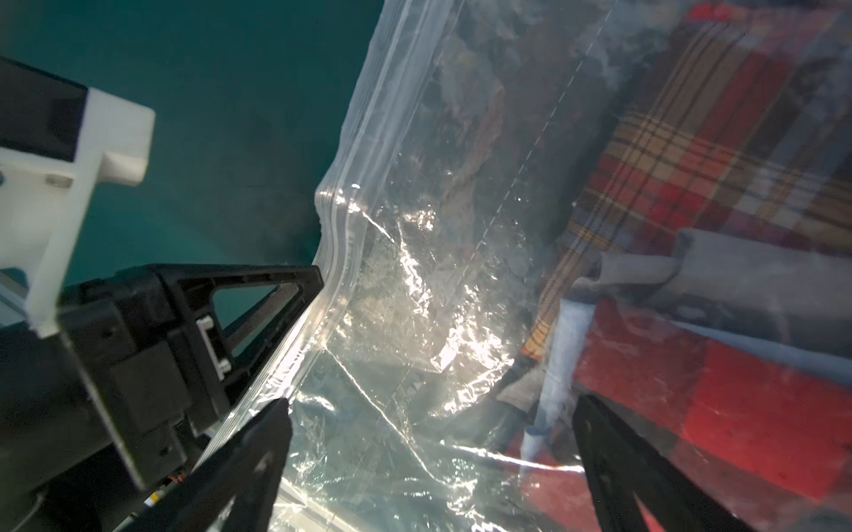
Gripper-to-tartan garment at 702,142 alignment offset, please.
[A] 15.0 centimeters right and 7.0 centimeters up
[B] 15.0 centimeters left and 7.0 centimeters up
[C] 15.0 centimeters right and 7.0 centimeters down
[D] 15.0 centimeters left and 7.0 centimeters down
Answer: [A]
Gripper-to-crinkled vacuum bag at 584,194 alignment offset, please.
[A] 9.6 centimeters left and 4.2 centimeters up
[B] 9.6 centimeters right and 4.2 centimeters up
[C] 9.6 centimeters left and 4.2 centimeters down
[D] 9.6 centimeters right and 4.2 centimeters down
Answer: [B]
tcp to the tartan garment at 702,142 along the approach axis, how far
[A] 7.7 centimeters
[B] 5.3 centimeters
[C] 11.1 centimeters
Answer: [C]
Distance from the jaw tips to the crinkled vacuum bag along the approach axis?
[A] 22.3 centimeters
[B] 11.9 centimeters
Answer: [B]
